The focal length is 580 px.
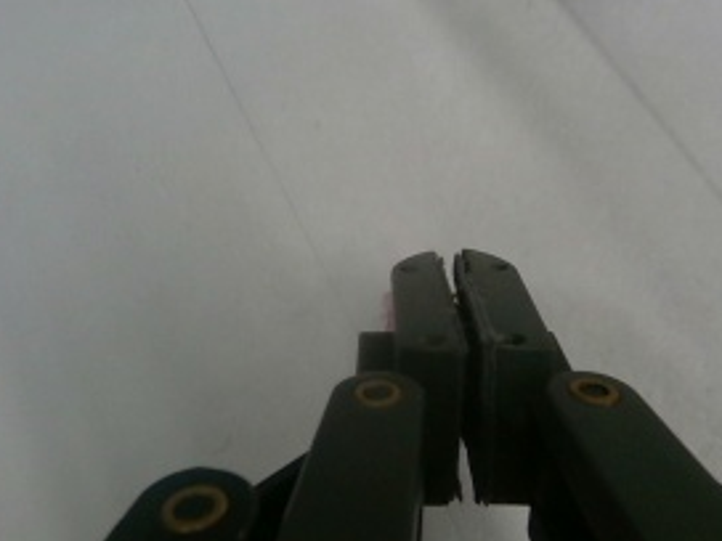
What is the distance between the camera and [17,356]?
0.487ft

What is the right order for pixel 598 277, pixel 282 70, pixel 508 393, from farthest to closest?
pixel 282 70 > pixel 598 277 > pixel 508 393

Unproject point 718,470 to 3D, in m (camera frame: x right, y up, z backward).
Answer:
(0.074, -0.042, -0.115)

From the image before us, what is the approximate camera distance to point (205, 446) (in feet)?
0.440

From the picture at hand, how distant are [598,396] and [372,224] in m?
0.084

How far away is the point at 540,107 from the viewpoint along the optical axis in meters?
0.146

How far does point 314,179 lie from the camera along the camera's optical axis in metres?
0.150

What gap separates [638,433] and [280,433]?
0.289 feet

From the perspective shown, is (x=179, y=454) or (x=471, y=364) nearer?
(x=471, y=364)

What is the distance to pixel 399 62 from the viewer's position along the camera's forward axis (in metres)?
0.157

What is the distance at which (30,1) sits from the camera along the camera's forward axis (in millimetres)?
183

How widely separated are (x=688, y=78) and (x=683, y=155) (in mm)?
23

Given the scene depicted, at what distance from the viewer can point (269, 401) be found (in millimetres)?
135

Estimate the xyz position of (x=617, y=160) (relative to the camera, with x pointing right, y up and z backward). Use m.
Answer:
(0.063, 0.027, -0.138)

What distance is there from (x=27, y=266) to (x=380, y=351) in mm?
113

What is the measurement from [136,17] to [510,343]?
6.17 inches

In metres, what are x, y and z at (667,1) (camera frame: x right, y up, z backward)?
(0.083, 0.073, -0.150)

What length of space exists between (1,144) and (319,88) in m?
0.092

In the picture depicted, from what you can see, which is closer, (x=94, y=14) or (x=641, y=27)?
(x=641, y=27)

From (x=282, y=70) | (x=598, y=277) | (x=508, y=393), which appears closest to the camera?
(x=508, y=393)

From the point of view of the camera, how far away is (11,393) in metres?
0.146

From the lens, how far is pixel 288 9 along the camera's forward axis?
168 millimetres

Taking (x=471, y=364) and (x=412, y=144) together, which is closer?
(x=471, y=364)
